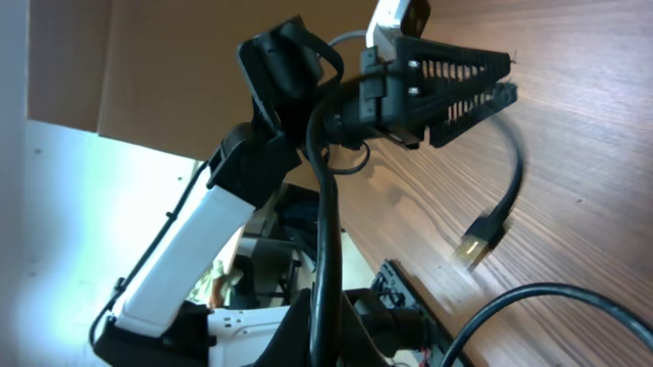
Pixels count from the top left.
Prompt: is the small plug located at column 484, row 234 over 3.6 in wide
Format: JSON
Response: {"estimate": false}

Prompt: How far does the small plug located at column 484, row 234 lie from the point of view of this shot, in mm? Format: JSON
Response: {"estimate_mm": 493}

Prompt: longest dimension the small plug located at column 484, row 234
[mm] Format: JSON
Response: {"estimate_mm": 90}

